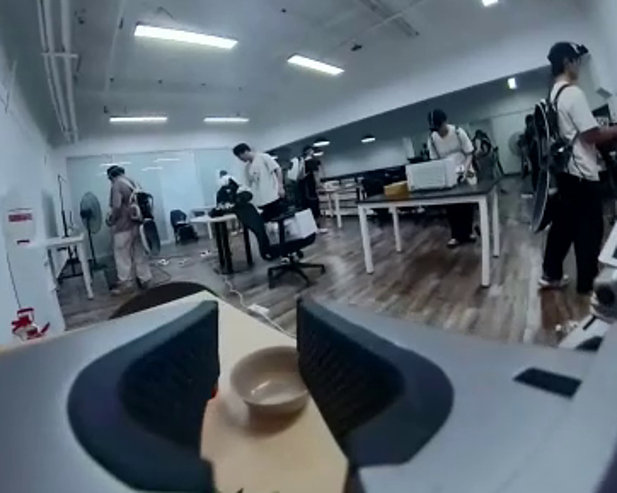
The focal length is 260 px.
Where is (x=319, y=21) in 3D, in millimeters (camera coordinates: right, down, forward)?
(335, -3509, 3116)

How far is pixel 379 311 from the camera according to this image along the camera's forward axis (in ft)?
6.620

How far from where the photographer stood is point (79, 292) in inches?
107.23

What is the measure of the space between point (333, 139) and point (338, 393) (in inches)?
231.50

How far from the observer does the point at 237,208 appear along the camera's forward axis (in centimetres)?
275.7

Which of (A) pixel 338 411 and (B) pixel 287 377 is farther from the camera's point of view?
(B) pixel 287 377

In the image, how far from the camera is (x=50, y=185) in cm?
314.5

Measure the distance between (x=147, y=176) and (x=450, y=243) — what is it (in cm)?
557.8

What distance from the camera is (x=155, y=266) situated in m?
3.787

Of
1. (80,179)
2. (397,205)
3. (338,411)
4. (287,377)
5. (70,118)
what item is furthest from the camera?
(80,179)

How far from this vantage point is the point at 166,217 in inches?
197.41

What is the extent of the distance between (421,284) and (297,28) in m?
4.078

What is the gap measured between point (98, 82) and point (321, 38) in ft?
14.535

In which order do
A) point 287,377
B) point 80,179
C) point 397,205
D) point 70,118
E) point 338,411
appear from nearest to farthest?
point 338,411, point 287,377, point 397,205, point 70,118, point 80,179

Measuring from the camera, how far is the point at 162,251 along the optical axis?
15.520ft

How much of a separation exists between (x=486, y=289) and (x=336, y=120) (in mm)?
4274

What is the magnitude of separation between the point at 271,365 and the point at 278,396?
0.153 ft

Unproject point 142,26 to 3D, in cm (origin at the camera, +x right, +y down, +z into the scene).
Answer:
(-159.5, -211.0, 156.6)

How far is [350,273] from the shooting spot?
2.820m

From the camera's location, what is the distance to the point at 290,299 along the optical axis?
2426 millimetres

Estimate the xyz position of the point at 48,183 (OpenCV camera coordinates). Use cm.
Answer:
(-445.0, -81.8, 298.7)

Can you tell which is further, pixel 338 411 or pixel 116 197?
pixel 116 197

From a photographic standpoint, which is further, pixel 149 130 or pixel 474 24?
pixel 149 130
